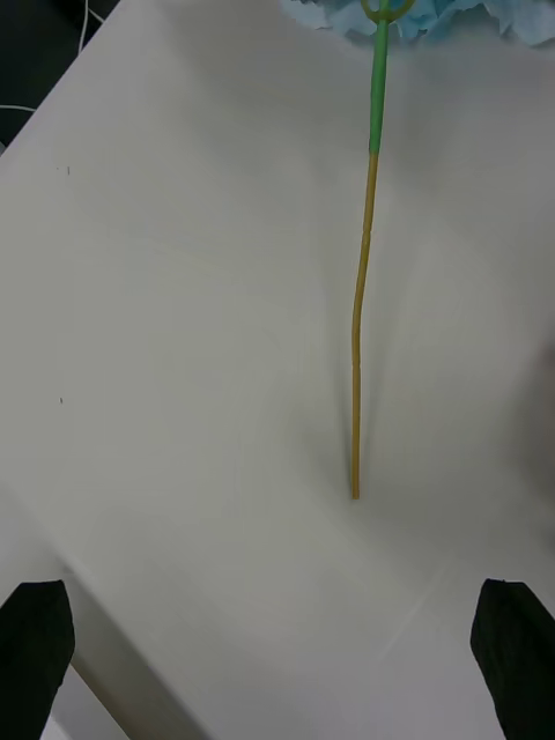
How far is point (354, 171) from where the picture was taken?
0.657 ft

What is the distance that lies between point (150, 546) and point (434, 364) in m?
0.158

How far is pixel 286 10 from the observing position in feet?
0.671

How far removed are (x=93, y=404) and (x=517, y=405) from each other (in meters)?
0.195

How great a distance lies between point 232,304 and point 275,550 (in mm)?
115

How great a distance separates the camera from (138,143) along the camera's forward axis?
223mm

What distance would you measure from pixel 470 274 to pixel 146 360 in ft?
0.499

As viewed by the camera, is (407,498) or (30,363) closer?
(407,498)

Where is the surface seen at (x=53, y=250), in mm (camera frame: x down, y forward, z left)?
(-62, 232, 114)

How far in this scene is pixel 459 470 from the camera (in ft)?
0.624

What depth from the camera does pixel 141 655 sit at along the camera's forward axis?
0.723 ft

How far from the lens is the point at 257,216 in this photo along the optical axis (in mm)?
210

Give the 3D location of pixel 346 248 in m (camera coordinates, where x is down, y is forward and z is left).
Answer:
(-0.054, 0.201, -0.031)

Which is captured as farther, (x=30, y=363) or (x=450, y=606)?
(x=30, y=363)

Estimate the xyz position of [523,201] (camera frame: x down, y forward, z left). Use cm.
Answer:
(-7.0, 18.6, -10.2)

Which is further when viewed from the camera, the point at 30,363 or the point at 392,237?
the point at 30,363

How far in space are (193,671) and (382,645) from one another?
0.297ft

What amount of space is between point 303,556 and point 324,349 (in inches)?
3.69

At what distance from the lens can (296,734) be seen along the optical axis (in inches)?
8.03

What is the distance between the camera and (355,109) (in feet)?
0.658

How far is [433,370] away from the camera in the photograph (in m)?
0.193
